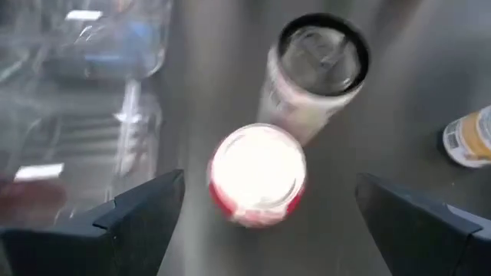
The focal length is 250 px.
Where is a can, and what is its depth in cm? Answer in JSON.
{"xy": [317, 54], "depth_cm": 14.2}
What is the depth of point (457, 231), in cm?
6.0
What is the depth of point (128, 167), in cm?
27.4
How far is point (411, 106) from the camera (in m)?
0.309
